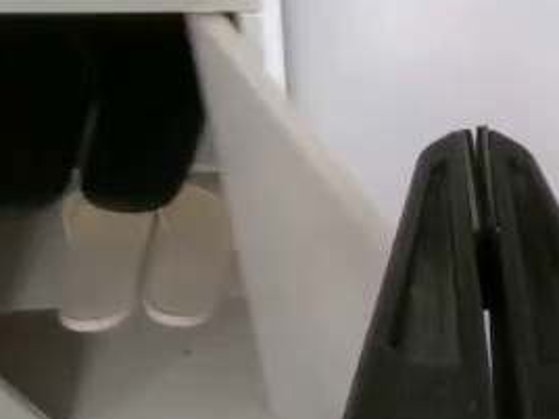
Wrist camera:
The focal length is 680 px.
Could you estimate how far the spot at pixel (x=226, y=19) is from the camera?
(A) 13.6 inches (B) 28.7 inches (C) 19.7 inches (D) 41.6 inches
A

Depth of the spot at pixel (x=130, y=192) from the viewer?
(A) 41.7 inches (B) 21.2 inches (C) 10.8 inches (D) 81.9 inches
B

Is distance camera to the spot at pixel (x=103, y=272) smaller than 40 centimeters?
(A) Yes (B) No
B

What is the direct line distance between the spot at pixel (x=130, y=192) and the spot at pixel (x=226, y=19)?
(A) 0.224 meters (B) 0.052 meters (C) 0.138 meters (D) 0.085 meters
A

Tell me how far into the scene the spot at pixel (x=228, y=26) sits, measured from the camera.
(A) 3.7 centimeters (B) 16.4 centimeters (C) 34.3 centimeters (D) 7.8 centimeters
C

